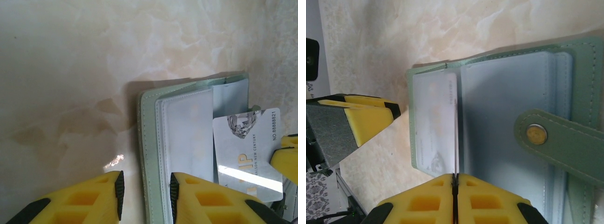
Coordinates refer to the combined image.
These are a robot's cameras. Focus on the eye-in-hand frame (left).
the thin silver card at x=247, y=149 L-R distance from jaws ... Right 8.4 centimetres.
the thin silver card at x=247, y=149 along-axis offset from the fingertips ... 5.6 centimetres.
